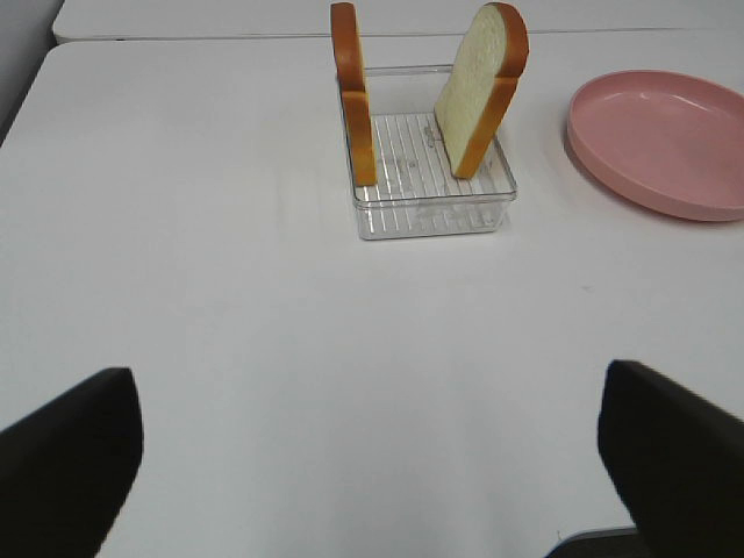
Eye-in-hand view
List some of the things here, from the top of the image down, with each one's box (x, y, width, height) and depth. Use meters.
1. bread slice: [435, 2, 94, 177], 0.444 m
2. bread slice: [330, 2, 47, 184], 0.446 m
3. pink plate: [567, 71, 177, 150], 0.570 m

